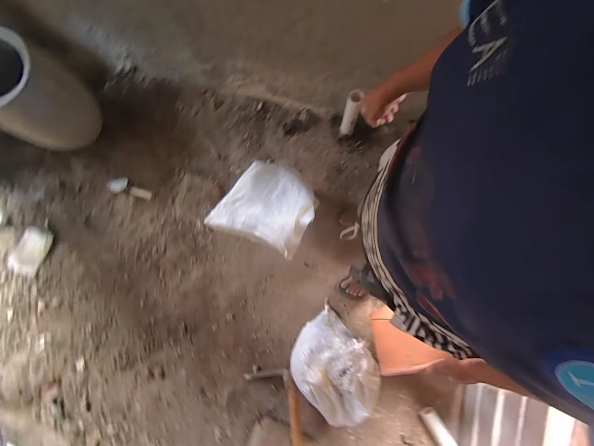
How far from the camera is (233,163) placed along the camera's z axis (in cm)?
140.4

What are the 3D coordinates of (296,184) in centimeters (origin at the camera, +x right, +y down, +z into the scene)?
(-0.1, -15.0, 108.3)

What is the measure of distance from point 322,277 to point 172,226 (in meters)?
0.796

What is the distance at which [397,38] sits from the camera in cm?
91.7

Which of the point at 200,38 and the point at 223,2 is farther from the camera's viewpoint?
the point at 200,38

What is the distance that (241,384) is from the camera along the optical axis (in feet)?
4.097

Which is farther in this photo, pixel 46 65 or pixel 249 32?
pixel 46 65

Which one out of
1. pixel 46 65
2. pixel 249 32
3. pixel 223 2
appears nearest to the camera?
pixel 223 2

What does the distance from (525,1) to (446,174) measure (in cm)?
11.6

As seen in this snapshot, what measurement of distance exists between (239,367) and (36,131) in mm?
1389

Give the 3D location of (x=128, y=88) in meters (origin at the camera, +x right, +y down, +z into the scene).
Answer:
(-0.875, -0.696, 1.455)

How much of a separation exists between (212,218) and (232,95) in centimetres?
76.5

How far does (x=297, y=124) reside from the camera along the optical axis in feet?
4.604

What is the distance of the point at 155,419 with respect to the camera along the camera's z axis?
3.923 feet

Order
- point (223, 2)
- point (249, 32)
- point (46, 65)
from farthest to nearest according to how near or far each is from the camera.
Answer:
point (46, 65) > point (249, 32) > point (223, 2)

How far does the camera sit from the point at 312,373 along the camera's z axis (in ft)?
3.295

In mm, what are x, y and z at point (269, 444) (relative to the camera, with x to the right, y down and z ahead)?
(-110, 902, 1144)

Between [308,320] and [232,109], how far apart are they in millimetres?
1132

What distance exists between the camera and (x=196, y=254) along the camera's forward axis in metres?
1.398

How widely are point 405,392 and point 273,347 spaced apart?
601 mm

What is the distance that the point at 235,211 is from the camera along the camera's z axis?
1.035 m

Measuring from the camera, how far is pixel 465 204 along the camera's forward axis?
0.716 feet

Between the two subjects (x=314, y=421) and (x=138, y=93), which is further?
(x=138, y=93)
